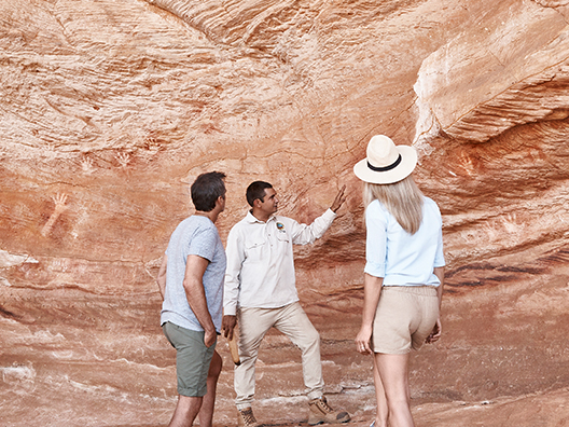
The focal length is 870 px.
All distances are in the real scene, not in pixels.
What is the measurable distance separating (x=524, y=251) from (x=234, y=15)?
2748 millimetres

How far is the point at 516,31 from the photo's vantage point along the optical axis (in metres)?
5.34

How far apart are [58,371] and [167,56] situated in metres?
2.50

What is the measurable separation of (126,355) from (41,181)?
5.02ft

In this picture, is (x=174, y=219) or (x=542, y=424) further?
(x=174, y=219)

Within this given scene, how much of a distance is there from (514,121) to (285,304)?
1.82m

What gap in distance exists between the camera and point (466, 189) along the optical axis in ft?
19.0

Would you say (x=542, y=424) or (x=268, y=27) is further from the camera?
(x=268, y=27)

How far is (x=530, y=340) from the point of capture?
565 cm

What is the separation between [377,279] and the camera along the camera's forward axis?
3.72 metres

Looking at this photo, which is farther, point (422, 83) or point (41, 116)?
point (41, 116)

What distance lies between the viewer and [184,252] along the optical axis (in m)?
4.34

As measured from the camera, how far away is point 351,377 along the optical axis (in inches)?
247

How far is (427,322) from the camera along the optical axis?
3.75 metres

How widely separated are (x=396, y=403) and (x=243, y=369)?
198 cm

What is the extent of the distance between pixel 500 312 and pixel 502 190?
837 mm

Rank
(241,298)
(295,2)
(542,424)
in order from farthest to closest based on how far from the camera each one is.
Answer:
(295,2) → (241,298) → (542,424)

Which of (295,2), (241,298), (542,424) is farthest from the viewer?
(295,2)

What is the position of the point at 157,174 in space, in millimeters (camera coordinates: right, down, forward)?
(-987, -311, 6909)

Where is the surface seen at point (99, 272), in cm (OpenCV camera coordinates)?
(-141, 45, 682)

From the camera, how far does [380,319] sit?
3702mm

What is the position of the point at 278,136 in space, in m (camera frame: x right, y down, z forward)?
(-0.04, -0.60, 6.73)

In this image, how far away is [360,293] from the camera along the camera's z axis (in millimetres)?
6411
